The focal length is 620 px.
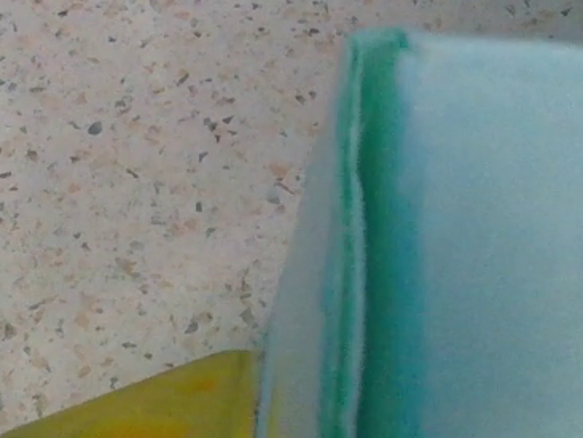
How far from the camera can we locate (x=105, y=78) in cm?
14.8

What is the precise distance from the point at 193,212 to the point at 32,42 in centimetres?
6.0

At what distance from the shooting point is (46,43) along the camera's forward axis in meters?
0.150

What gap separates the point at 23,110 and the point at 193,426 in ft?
0.337

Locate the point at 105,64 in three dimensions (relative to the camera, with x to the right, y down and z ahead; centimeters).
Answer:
(-4.6, -3.8, 14.9)

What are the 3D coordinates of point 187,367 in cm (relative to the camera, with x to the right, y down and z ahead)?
(-2.1, 2.9, 12.5)

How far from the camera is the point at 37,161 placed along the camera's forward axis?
14.1 cm

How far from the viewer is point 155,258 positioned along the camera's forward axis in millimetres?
138

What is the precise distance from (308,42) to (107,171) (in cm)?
5.9

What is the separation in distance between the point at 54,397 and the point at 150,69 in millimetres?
77

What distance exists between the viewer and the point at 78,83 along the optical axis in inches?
5.81

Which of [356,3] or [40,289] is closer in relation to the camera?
[40,289]

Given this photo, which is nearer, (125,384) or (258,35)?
(125,384)

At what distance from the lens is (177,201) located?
14.1cm

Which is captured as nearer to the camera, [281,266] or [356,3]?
[281,266]

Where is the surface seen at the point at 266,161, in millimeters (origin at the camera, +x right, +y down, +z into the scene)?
(-6, -14, 146)

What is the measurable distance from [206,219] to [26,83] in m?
0.056

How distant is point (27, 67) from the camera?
0.148 m

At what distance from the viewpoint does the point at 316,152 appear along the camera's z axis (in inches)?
5.85

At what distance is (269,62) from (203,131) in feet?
0.081

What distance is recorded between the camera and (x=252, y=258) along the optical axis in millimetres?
139
